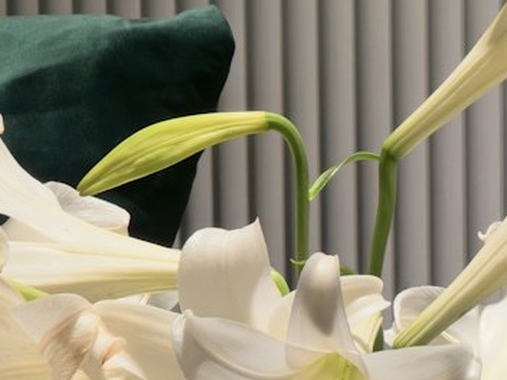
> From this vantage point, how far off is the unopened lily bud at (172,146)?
140 centimeters.
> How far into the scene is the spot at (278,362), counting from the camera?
122 centimeters.
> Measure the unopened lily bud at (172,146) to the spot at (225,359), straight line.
21 centimeters.
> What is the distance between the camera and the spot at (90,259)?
135 centimeters.
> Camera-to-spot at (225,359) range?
121 centimeters.
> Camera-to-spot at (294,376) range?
123 centimeters.
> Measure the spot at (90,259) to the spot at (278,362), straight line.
16 centimeters.
